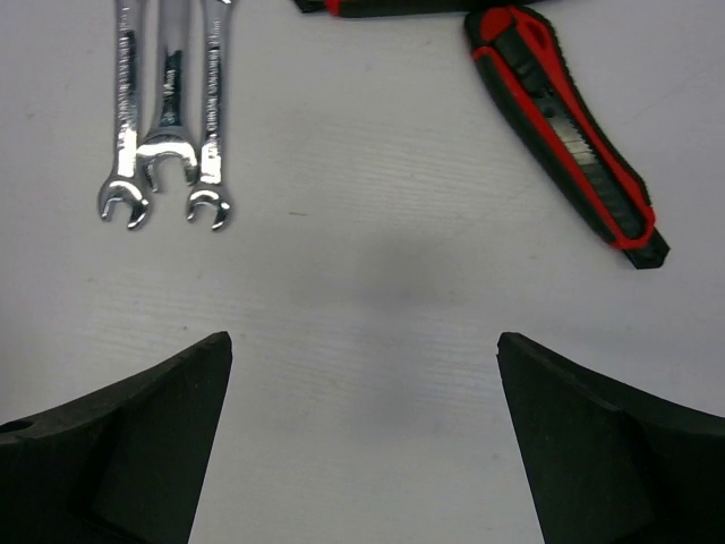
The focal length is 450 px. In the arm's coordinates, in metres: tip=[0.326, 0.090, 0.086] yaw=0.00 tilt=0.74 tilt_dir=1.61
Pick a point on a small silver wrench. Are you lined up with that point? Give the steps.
Small silver wrench: at (207, 193)
Going straight down, the gripper lands at: (371, 296)
Error right in the picture ≈ -0.091 m
Error up in the picture ≈ 0.059 m
Picture right, in the arm's axes = (cos(yaw), sin(yaw)) = (cos(0.00), sin(0.00)) = (1.000, 0.000)
Picture up, in the arm's axes = (-sin(yaw), cos(yaw)) = (0.000, 1.000)
Move = error right * picture right + error up * picture up = -0.091 * (1.000, 0.000) + 0.059 * (0.000, 1.000) = (-0.091, 0.059) m
Target = tip + move = (0.326, 0.090) + (-0.091, 0.059) = (0.235, 0.149) m
Length of the move = sqrt((-0.091)^2 + 0.059^2) = 0.108 m
Lined up (within 0.02 m)? 0.108 >= 0.02, so no
